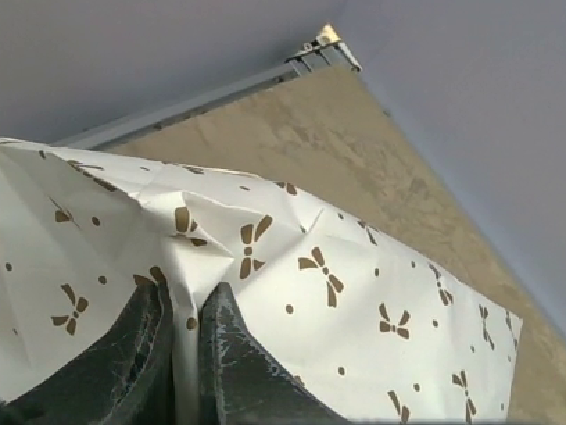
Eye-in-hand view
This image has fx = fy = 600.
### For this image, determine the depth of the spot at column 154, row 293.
13.1 cm

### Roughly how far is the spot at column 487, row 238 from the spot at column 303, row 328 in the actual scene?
46.1 cm

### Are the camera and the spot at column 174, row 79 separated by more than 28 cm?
Yes

